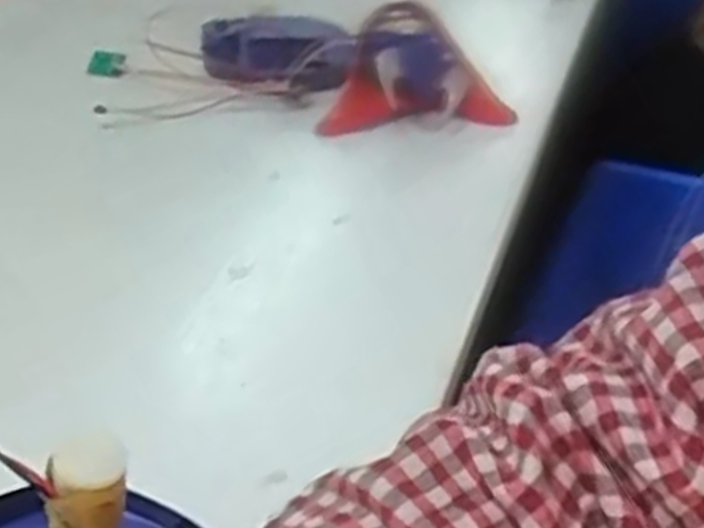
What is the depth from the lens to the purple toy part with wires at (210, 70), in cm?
74.1
